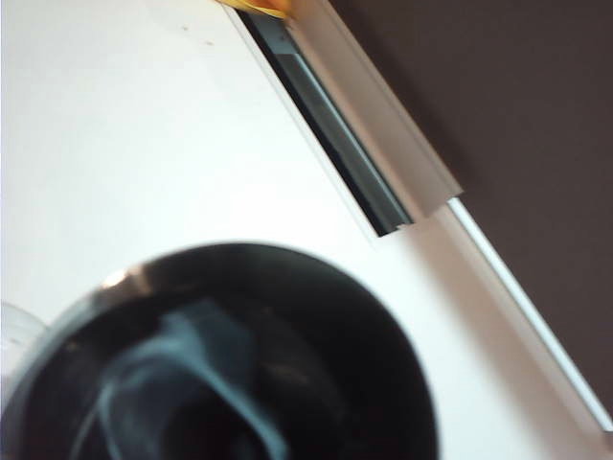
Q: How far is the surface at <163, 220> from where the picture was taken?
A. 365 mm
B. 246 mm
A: A
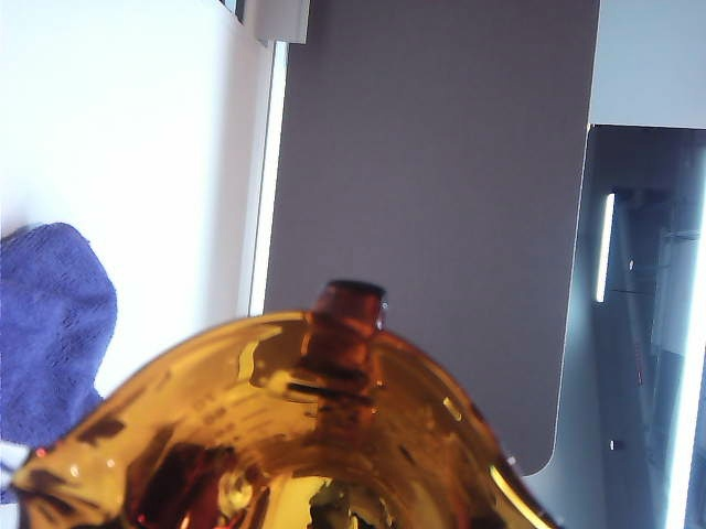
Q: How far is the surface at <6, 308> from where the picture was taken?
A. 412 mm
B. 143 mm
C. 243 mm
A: C
